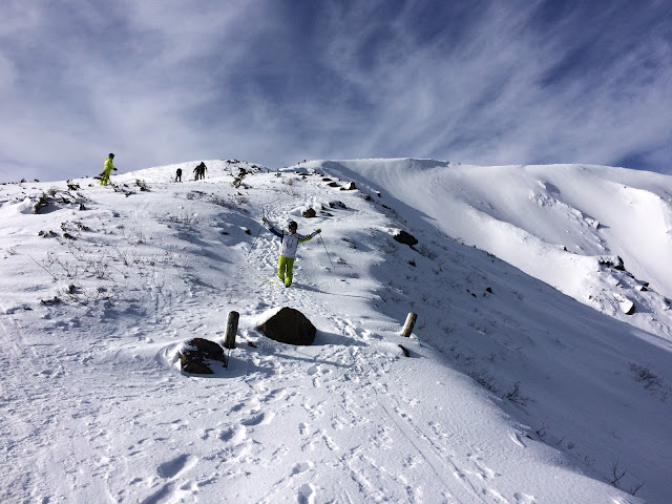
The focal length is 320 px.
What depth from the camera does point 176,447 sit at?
12.4ft

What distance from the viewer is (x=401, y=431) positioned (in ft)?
15.4

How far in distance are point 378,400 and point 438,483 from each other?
1.73 m

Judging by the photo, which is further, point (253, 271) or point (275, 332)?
point (253, 271)

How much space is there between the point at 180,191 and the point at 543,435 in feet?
61.5

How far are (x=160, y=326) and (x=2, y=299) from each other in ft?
9.24

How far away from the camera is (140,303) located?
7406 millimetres

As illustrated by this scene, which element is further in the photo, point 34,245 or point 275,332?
point 34,245

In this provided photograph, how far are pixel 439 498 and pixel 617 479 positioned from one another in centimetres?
492

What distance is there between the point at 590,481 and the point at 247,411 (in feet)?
15.4

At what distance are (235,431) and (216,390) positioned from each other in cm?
102

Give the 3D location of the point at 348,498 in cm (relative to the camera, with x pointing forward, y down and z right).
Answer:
(334, 254, 12)

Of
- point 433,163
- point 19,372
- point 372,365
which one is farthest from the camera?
point 433,163

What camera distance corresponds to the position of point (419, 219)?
33.0m

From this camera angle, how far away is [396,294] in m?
11.8

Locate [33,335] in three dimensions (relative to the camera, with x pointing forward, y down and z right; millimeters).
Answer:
(5426, 1398, -5072)

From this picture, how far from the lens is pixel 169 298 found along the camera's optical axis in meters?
7.98

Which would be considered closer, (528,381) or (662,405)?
(528,381)

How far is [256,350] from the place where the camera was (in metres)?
6.48

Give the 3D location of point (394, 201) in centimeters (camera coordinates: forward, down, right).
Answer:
(3656, -575, 658)

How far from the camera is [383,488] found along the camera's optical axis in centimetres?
355

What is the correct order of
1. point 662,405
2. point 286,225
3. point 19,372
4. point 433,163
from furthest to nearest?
point 433,163 → point 286,225 → point 662,405 → point 19,372

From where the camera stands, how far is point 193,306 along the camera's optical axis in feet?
26.2
